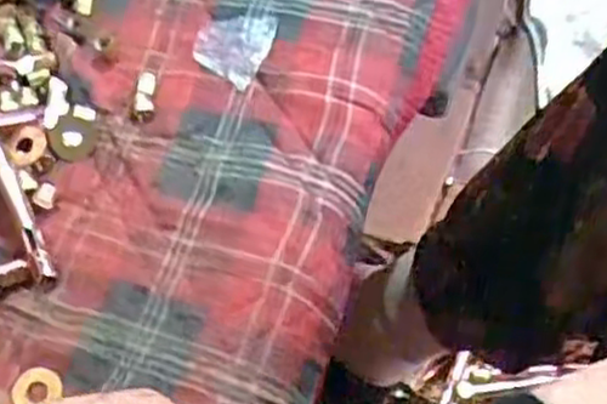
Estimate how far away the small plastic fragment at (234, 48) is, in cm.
49.9
